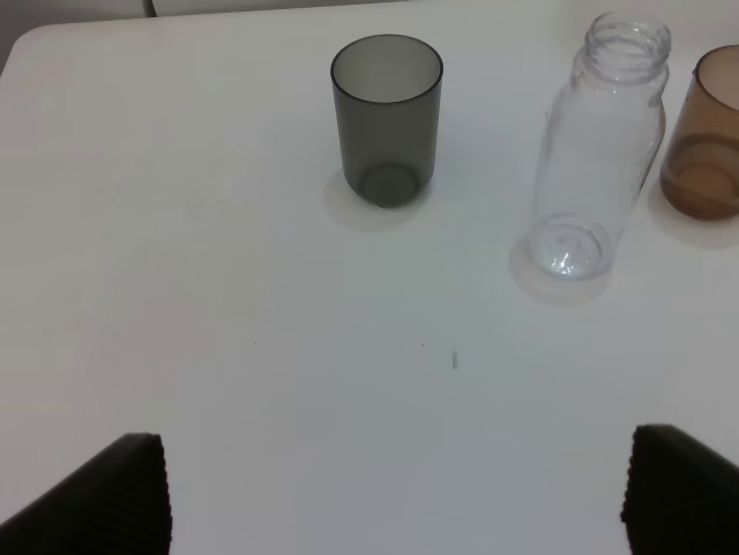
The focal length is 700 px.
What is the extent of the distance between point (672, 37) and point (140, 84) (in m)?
0.44

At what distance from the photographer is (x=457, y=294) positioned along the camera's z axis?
1.425 ft

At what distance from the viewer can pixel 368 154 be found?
0.44 metres

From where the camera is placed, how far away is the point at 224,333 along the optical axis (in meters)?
0.42

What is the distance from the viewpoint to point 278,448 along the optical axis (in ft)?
1.23

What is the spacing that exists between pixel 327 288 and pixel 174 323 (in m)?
0.10

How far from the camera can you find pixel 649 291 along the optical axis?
43.0 cm

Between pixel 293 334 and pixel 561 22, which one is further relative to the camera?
pixel 561 22

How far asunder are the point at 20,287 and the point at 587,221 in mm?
351

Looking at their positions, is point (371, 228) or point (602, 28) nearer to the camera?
point (602, 28)

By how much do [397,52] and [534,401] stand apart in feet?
0.76

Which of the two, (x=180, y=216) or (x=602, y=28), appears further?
(x=180, y=216)

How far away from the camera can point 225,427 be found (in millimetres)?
384

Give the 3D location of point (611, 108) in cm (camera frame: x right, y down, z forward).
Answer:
(11.8, -8.0, 34.4)

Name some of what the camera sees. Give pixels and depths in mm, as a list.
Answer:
- grey cup (387,118): 416 mm

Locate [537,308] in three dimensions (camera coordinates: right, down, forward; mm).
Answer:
(102, 22, 425)

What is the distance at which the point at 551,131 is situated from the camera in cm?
37.7

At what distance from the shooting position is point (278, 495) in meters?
0.36
